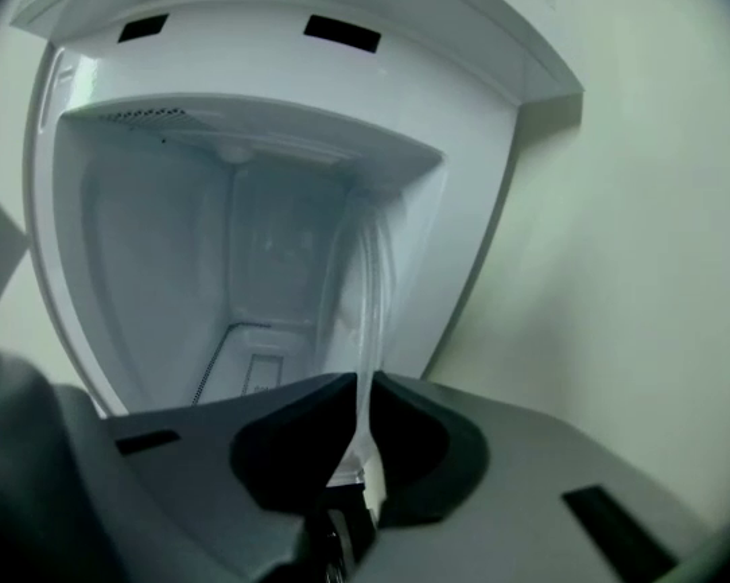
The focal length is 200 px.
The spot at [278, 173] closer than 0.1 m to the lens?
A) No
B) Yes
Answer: A
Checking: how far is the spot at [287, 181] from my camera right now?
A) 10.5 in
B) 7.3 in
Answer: A
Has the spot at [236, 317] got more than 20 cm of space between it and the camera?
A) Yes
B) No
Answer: A
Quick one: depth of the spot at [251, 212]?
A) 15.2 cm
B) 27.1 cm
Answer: B
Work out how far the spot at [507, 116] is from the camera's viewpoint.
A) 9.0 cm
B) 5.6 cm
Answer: B
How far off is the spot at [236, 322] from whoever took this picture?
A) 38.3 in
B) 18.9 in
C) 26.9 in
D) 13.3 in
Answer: D
